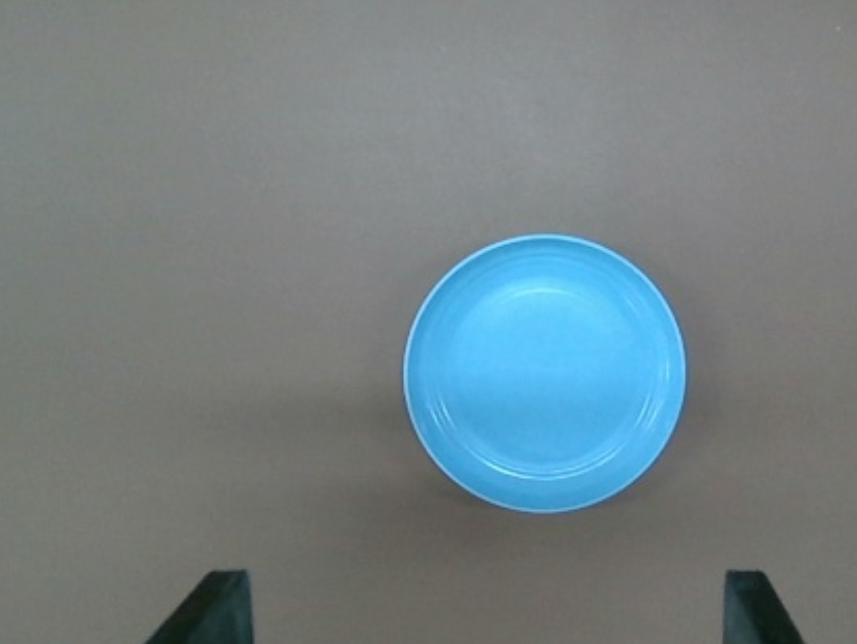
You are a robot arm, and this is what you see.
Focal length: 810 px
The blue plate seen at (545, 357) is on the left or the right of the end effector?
right
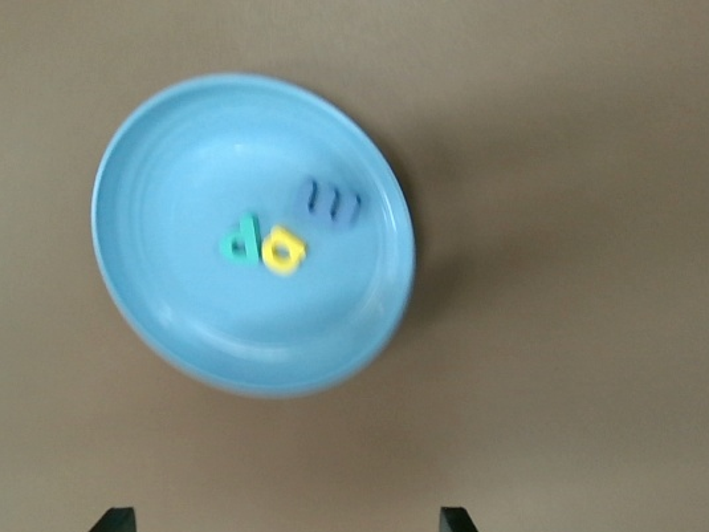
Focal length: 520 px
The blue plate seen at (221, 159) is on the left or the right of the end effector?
left
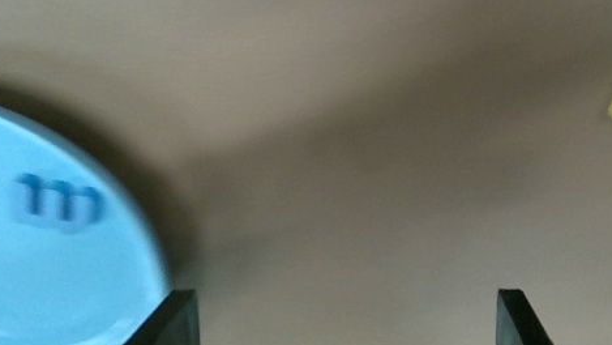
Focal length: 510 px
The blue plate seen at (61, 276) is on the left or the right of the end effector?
left
